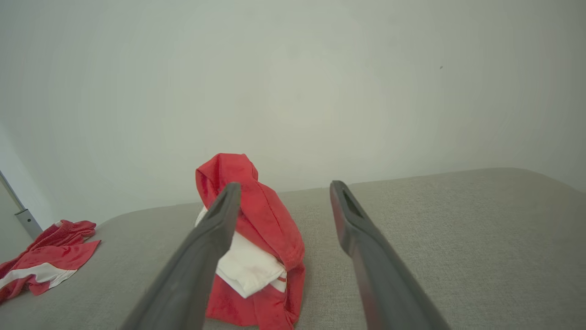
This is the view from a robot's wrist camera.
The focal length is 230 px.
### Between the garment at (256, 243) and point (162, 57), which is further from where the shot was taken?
point (162, 57)

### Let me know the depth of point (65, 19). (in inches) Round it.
25

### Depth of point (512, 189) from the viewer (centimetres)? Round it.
35

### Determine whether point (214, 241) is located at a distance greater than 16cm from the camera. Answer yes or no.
no

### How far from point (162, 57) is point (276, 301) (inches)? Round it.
28

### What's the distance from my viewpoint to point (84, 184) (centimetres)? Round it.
84

